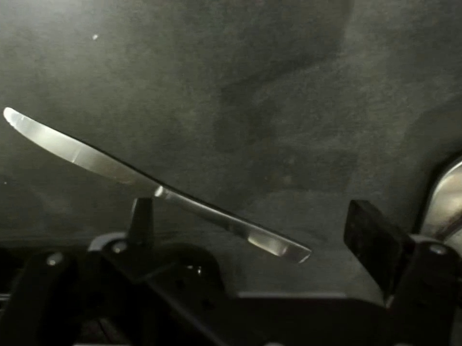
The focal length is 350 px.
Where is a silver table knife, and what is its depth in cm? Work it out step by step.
Location: (109, 166)
Edge pixels: (5, 118), (305, 259)
Apparent size = √((305 − 5)² + (259 − 118)²) = 331 px
Actual size ≈ 22.2 cm
Distance = focal length × actual size / apparent size = 350 × 22.2 / 331 = 23.5 cm
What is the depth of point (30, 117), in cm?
21.0
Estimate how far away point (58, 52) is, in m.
0.185
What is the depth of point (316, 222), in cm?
23.4
